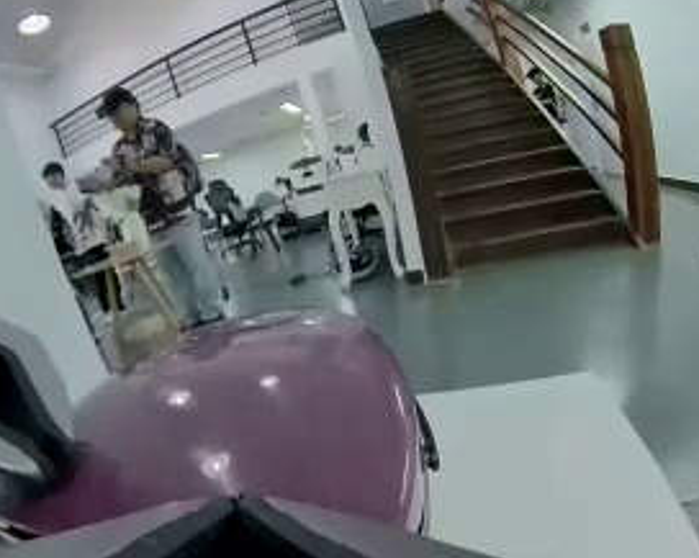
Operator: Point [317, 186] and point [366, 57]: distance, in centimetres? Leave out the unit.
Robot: 352
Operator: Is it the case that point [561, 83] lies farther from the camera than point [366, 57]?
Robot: yes
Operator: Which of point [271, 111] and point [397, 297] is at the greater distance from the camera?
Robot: point [271, 111]
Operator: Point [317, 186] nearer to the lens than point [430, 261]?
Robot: no
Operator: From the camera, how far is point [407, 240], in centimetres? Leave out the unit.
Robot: 253
